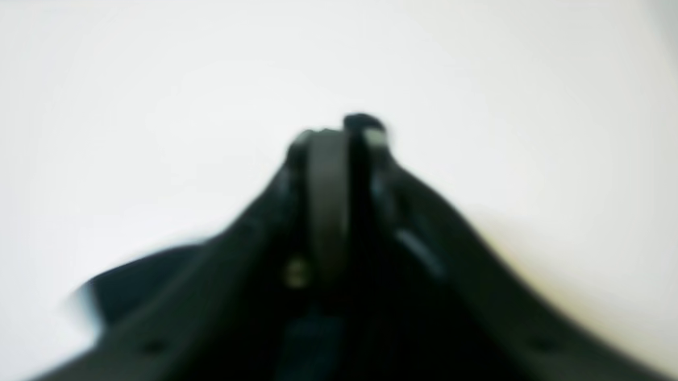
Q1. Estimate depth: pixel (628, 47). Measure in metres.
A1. Pixel (628, 47) sits about 0.241 m away.

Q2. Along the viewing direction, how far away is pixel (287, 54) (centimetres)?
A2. It's 26.6 cm away.

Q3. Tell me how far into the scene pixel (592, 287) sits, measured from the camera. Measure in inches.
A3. The camera is 7.3 in from pixel (592, 287).

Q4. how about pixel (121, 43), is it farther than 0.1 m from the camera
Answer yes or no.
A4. yes

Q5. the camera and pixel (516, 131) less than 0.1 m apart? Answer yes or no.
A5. no

